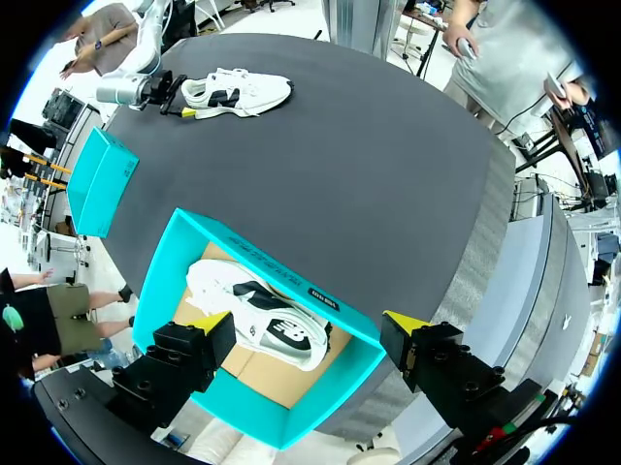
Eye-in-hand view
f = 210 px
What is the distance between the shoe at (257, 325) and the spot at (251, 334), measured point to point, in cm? They're about 1.9 cm apart.
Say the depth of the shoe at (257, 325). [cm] I'd say 27.5 cm.
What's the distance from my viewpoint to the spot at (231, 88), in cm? Roughly 36.5 cm from the viewpoint.
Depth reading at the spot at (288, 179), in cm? I'd say 40.6 cm.
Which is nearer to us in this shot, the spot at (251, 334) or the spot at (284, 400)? That would be the spot at (251, 334).
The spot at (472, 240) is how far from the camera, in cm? It's about 36.3 cm away.
